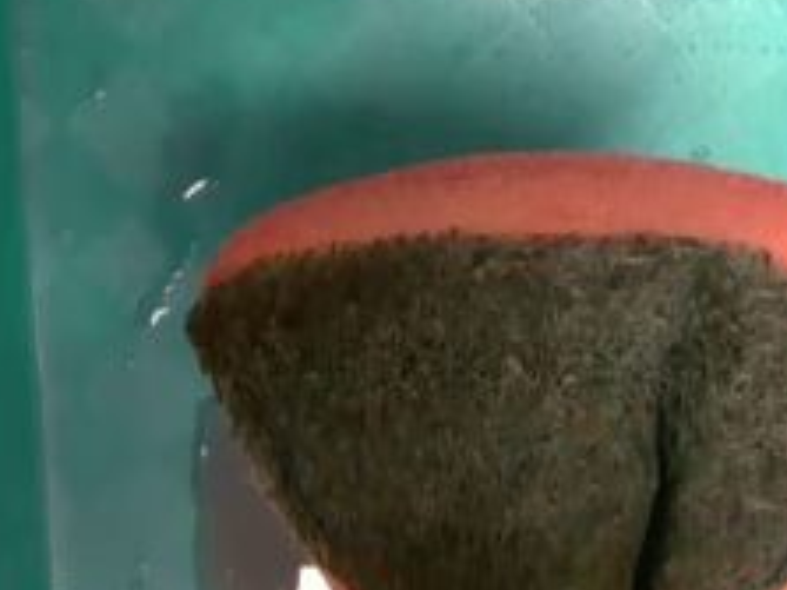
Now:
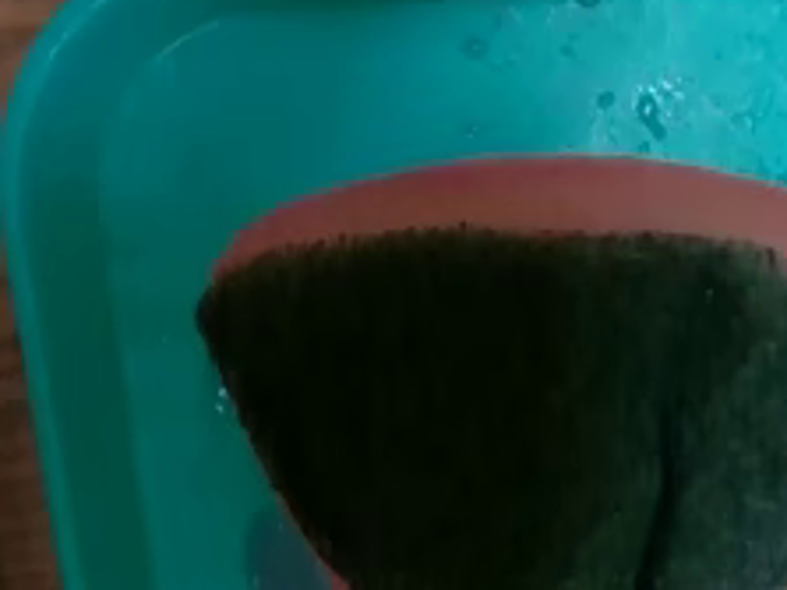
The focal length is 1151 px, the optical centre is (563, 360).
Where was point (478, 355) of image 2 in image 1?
moved
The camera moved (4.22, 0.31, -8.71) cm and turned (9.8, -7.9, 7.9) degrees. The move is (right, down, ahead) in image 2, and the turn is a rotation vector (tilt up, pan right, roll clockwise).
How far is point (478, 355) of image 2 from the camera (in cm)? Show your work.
Same point in image 1: it moved, so can't triangulate
Estimated depth ~ 8.1 cm
